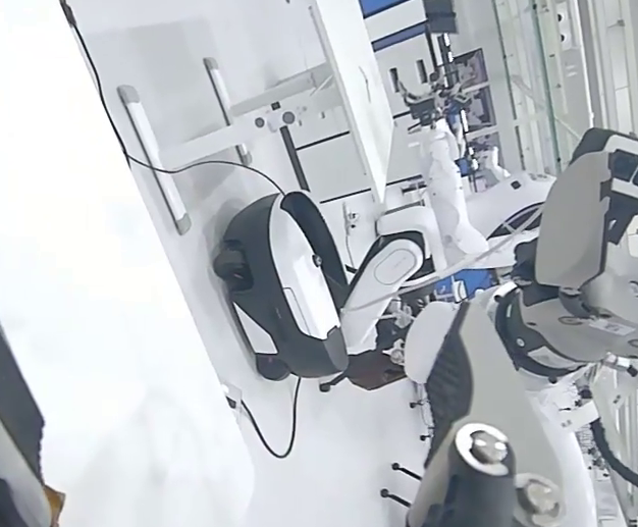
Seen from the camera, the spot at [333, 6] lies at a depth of 139 cm.
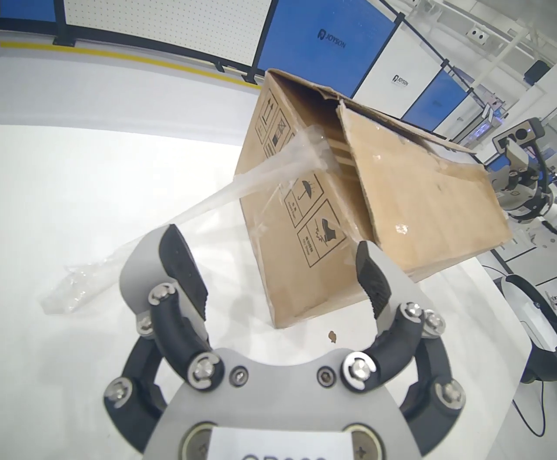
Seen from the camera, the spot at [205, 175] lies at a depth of 32 cm.
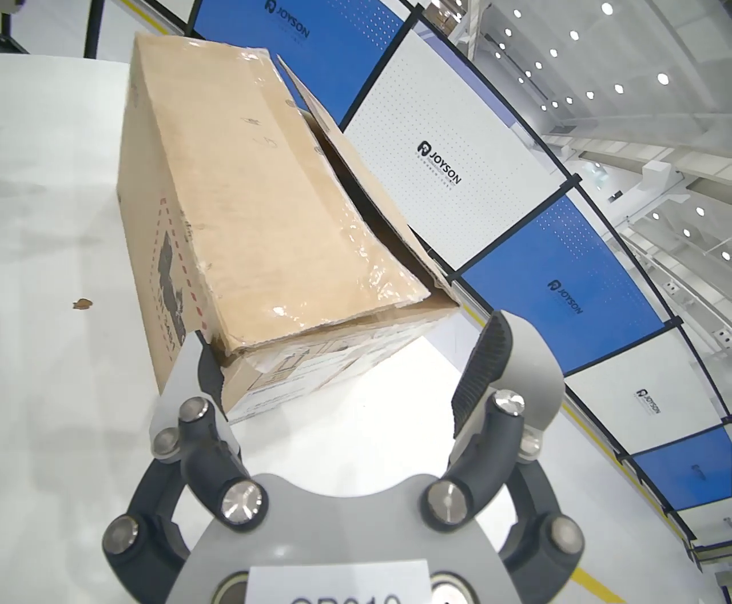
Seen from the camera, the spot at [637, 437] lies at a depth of 272 cm.
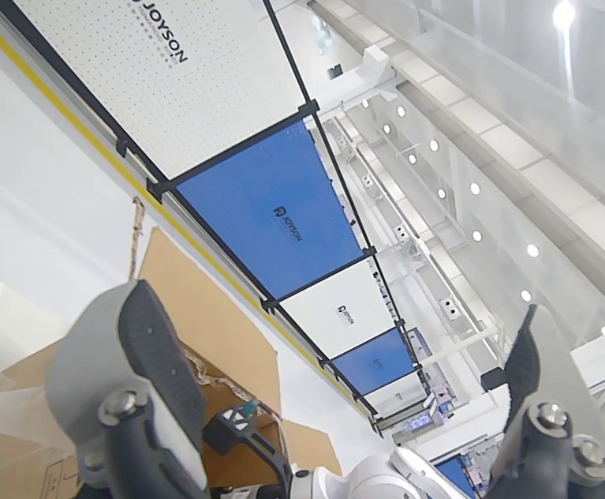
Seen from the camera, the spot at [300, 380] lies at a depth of 358 cm.
